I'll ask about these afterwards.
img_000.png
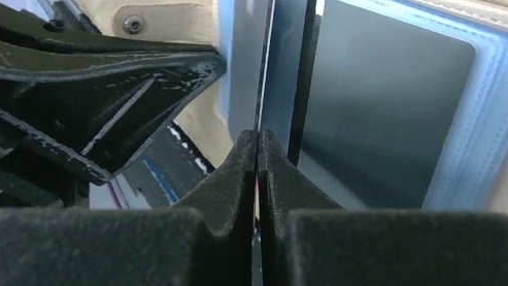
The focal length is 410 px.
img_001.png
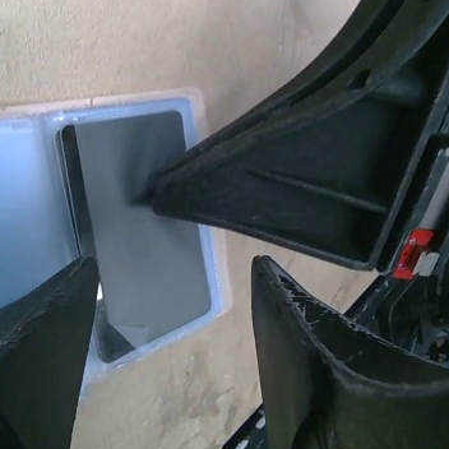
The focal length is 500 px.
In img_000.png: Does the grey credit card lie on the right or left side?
Right
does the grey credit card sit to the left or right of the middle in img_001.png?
Left
